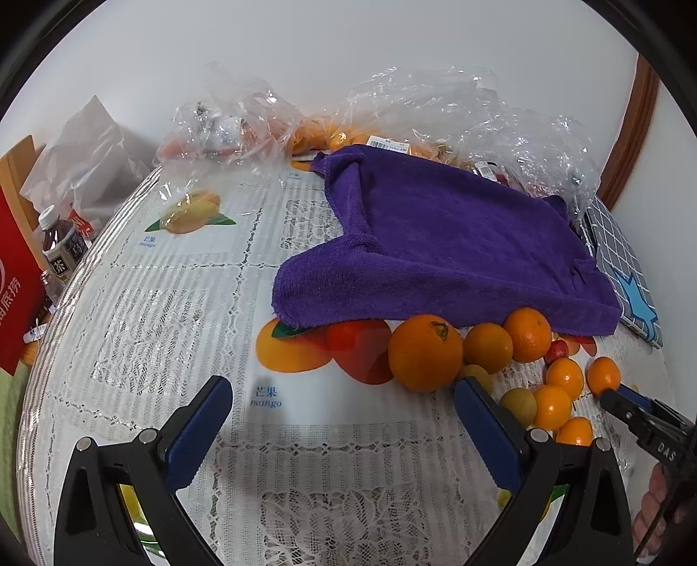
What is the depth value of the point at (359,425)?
about 0.129 m

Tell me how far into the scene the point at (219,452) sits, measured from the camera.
about 0.107 m

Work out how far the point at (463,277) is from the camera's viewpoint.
about 0.159 m

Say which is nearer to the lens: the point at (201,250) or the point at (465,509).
the point at (465,509)

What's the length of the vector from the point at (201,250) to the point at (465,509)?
about 0.249 m

